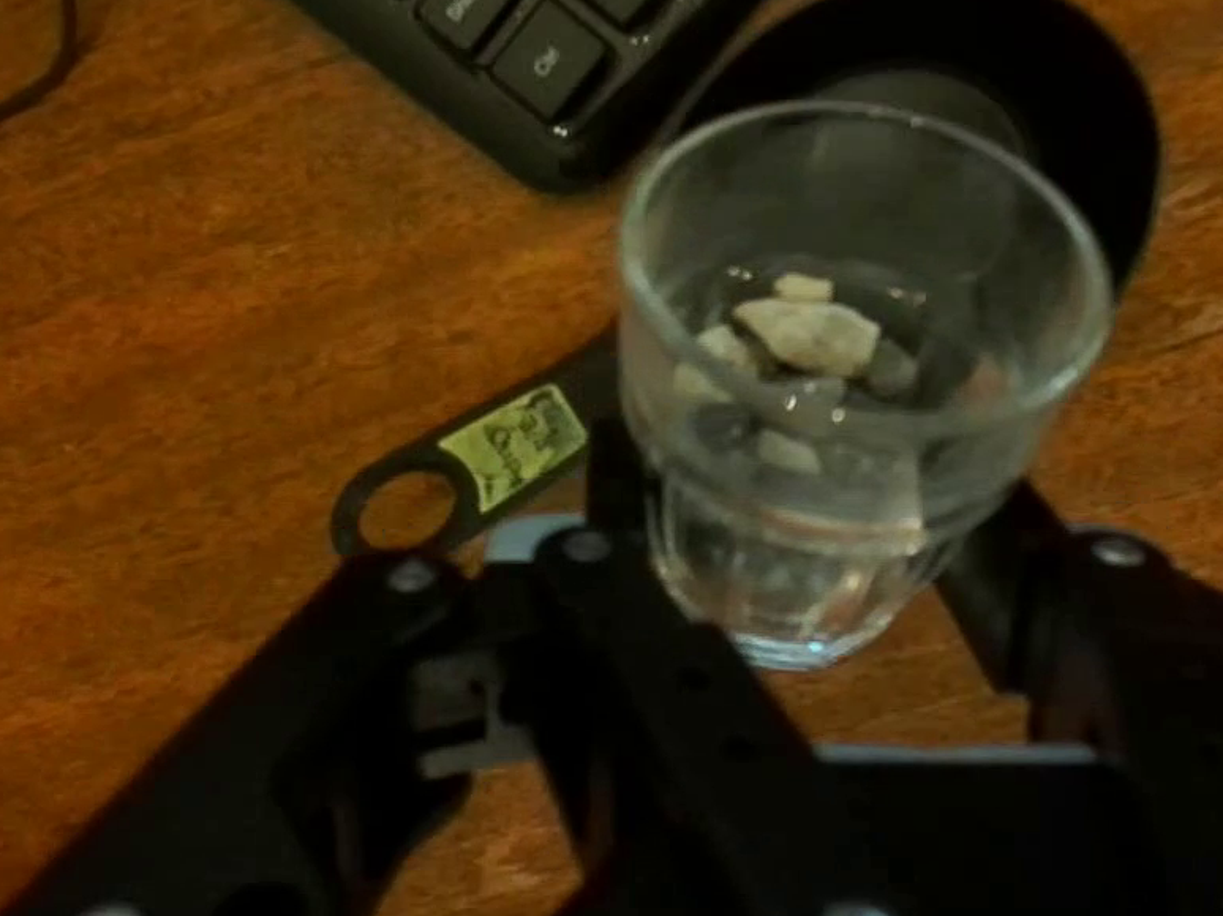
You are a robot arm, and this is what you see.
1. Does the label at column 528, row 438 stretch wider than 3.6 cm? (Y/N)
N
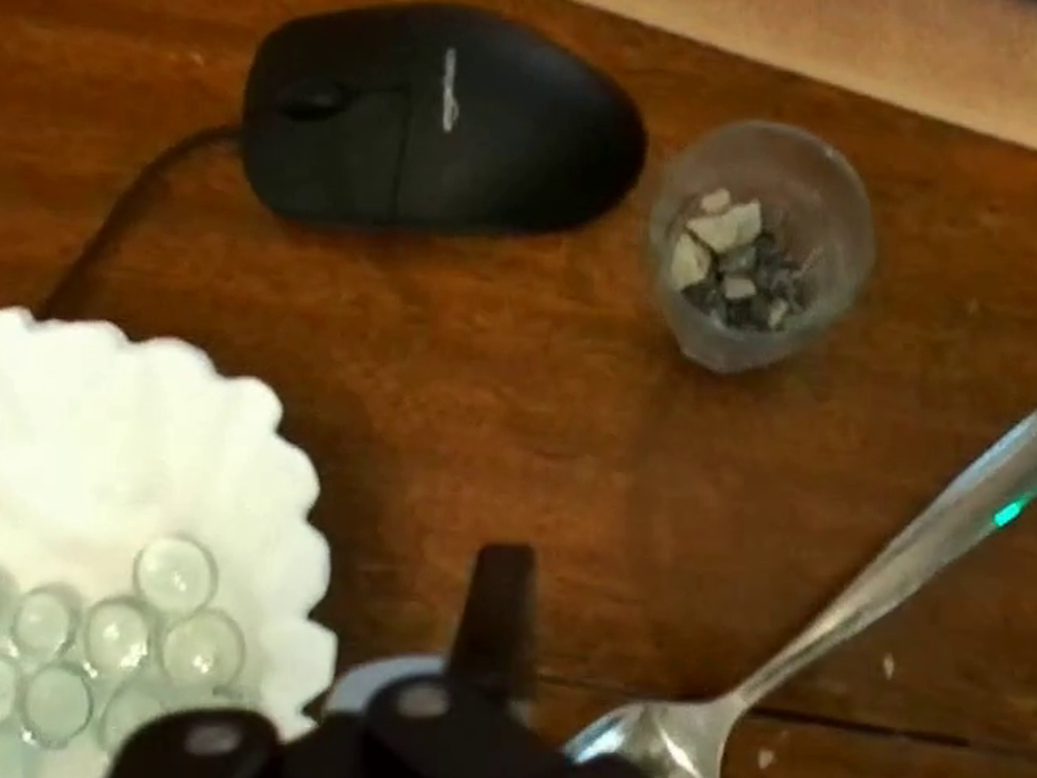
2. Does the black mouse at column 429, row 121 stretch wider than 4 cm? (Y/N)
Y
